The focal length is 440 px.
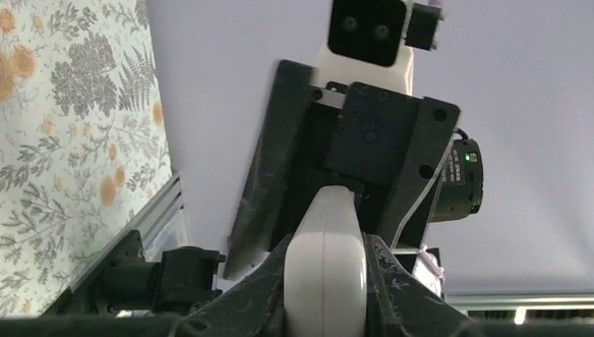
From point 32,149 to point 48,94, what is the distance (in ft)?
0.22

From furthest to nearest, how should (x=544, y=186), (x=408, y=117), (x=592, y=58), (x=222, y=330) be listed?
(x=544, y=186)
(x=592, y=58)
(x=408, y=117)
(x=222, y=330)

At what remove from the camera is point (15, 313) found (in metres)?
0.43

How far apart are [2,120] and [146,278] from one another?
0.24 m

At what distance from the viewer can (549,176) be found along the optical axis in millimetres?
815

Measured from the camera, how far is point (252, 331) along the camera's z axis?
0.07 meters

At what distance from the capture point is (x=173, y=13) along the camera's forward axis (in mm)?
775

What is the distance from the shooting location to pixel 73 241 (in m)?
0.53

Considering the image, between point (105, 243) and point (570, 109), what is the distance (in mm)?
805

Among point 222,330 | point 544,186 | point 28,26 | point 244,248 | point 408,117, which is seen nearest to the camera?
point 222,330

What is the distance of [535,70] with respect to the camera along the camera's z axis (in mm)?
750

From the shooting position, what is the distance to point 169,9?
0.77 m

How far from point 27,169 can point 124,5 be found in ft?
1.05

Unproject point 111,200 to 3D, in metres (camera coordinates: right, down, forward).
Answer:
(-0.249, 0.044, 0.616)

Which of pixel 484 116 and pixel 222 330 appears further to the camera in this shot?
pixel 484 116

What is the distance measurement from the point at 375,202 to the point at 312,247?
15.0 cm

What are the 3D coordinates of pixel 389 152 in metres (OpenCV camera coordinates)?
(0.049, -0.008, 0.229)

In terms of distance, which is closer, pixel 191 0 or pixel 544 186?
pixel 191 0

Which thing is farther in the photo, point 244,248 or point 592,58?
point 592,58

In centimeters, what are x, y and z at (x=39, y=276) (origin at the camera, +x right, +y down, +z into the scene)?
(-26.1, 11.0, 46.6)

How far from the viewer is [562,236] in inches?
33.79

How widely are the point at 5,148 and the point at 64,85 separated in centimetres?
11.9

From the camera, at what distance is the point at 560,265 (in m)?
0.88
